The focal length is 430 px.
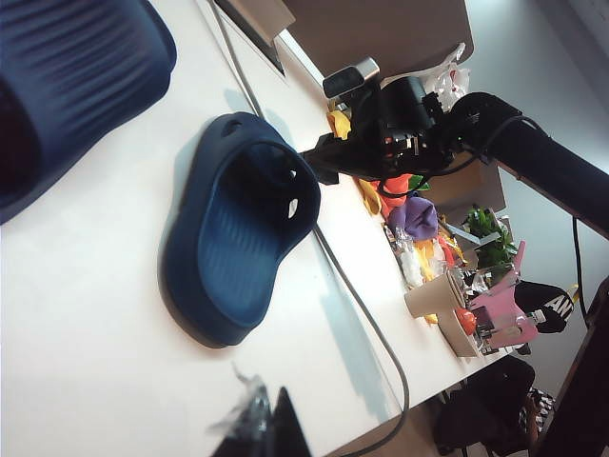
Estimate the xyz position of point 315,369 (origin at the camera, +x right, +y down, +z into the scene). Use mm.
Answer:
(3, 133, 410)

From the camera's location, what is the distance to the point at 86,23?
0.204 m

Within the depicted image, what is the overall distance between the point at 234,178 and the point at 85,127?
0.609 ft

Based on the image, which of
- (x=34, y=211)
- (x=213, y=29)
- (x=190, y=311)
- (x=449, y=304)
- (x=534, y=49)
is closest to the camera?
(x=34, y=211)

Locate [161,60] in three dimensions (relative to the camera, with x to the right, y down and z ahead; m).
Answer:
(-0.081, -0.090, 0.232)

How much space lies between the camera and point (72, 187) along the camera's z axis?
24.5cm

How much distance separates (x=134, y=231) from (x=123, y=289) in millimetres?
43

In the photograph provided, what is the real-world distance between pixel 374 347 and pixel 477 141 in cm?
29.2

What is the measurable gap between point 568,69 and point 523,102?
582mm

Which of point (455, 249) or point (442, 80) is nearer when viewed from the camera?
point (442, 80)

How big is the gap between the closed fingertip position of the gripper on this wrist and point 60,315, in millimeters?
158

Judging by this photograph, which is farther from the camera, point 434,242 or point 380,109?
point 434,242

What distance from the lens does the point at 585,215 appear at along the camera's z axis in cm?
43.6

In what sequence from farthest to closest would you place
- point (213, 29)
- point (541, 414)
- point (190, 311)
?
point (541, 414)
point (213, 29)
point (190, 311)

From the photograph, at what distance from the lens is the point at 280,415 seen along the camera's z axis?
85mm

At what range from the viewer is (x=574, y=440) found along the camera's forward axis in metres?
0.415

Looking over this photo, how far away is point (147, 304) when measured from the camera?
26.0cm

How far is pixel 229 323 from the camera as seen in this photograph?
279mm

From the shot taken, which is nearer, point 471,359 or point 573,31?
point 471,359

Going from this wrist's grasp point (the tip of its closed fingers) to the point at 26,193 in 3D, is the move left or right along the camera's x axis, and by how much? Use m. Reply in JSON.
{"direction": "left", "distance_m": 0.112}

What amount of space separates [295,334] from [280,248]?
8.6cm

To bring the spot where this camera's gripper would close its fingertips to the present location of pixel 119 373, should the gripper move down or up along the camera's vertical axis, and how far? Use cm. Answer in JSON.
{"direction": "down", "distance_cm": 3.6}

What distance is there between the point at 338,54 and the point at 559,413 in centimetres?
75.7

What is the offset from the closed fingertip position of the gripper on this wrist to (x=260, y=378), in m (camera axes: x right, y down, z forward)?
(-0.030, 0.074, 0.231)

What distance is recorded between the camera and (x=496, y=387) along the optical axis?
281.6 cm

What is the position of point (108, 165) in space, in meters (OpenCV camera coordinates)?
(-0.130, -0.041, 0.277)

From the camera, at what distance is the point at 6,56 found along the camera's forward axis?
170 mm
